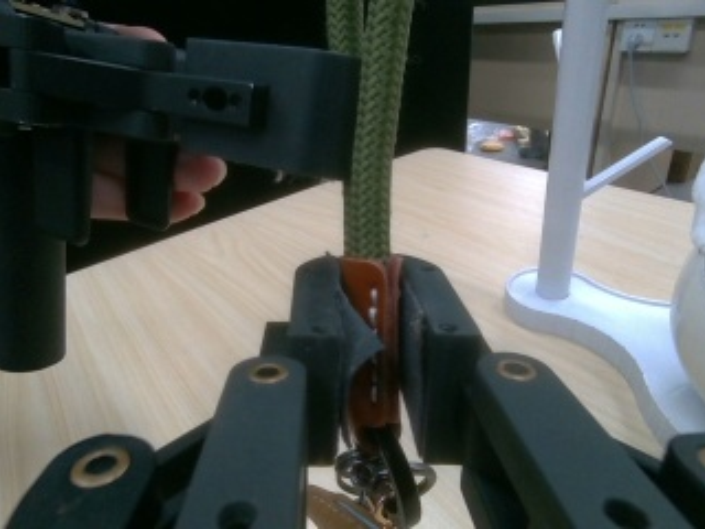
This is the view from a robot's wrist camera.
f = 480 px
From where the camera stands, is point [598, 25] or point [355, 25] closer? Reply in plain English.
Closer: point [355, 25]
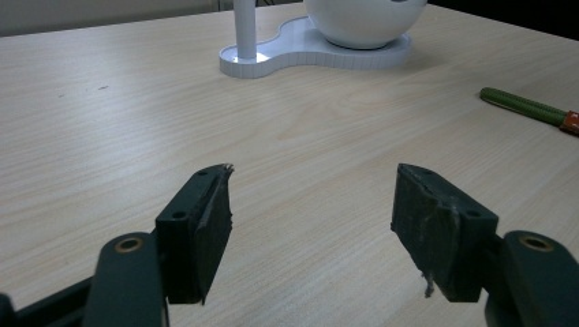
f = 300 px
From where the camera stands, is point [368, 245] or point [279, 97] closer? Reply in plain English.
Closer: point [368, 245]
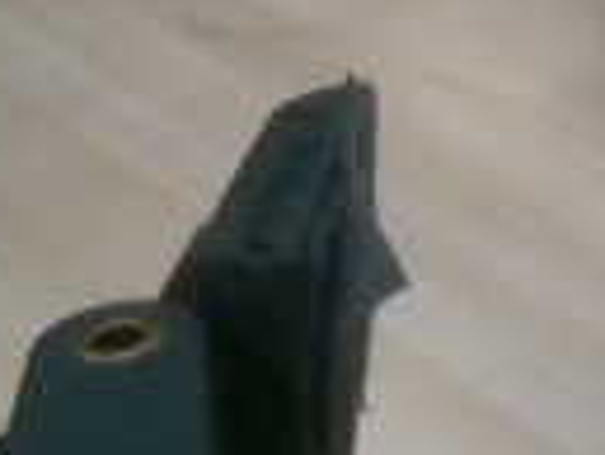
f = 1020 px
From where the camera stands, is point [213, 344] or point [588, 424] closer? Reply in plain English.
Closer: point [213, 344]
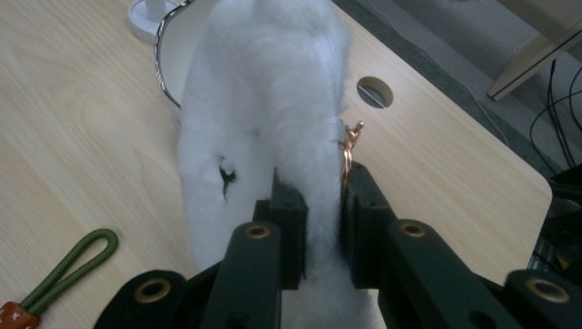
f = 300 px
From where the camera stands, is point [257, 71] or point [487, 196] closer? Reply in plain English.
Closer: point [257, 71]
